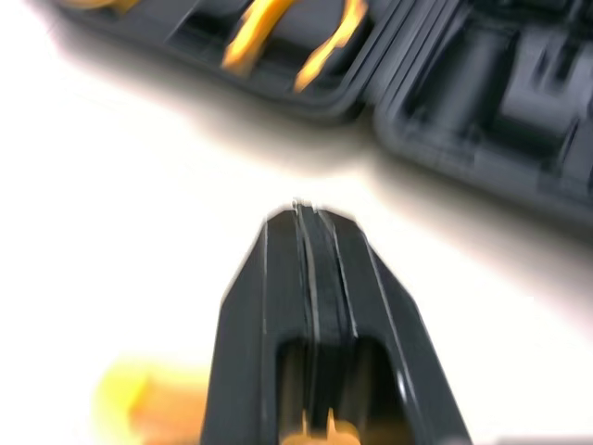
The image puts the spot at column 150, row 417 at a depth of 5.1 inches.
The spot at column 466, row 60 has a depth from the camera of 5.7 inches.
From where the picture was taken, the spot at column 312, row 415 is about 2.4 inches away.
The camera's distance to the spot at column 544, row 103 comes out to 5.4 inches.
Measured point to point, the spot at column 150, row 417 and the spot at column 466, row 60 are 7.1 inches apart.
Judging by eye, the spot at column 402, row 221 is 5.5 inches from the camera.
